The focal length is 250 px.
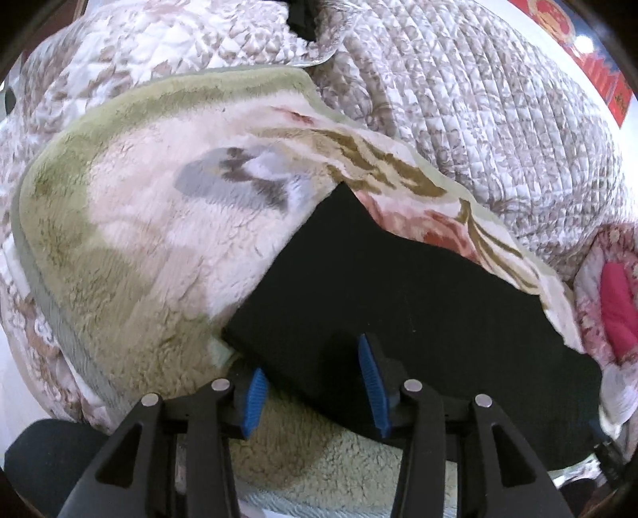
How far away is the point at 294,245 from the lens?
0.133 metres

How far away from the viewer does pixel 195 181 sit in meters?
0.134

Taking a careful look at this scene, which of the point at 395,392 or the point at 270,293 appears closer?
the point at 395,392

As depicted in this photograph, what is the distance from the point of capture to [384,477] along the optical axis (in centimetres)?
8.7

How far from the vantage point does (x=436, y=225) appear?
249 millimetres

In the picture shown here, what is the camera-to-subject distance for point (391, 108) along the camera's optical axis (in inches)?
14.15

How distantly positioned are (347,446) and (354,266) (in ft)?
0.328

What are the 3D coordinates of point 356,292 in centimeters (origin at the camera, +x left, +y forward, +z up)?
(-2.3, 13.7, -1.0)

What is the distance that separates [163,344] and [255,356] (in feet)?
0.127

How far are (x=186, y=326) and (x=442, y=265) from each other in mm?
192

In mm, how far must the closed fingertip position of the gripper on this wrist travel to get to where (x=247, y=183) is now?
100

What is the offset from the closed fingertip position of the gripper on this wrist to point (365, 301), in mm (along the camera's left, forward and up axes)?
(-29, 6, 19)

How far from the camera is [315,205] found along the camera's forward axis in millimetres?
160

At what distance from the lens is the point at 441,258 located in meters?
0.195

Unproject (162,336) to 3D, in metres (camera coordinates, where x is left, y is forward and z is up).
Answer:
(0.061, 0.083, -0.025)

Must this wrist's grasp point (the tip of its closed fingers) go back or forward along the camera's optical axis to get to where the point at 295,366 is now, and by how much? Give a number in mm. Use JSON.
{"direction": "back", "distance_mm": 31}

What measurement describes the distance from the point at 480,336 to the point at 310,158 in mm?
197

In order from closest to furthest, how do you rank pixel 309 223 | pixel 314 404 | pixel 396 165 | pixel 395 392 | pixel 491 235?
1. pixel 395 392
2. pixel 314 404
3. pixel 309 223
4. pixel 396 165
5. pixel 491 235

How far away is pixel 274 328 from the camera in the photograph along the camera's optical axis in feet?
0.342

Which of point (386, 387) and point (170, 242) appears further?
point (170, 242)

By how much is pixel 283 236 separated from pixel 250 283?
35mm

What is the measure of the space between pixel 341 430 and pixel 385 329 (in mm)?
61

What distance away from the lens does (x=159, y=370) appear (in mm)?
75

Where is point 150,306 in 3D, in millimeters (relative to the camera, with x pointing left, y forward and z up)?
(71, 87, -14)

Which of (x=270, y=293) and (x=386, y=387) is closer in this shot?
(x=386, y=387)

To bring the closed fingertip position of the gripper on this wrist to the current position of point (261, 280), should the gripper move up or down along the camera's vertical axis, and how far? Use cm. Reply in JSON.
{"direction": "up", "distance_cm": 3.2}

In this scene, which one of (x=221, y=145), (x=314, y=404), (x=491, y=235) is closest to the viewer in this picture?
(x=314, y=404)
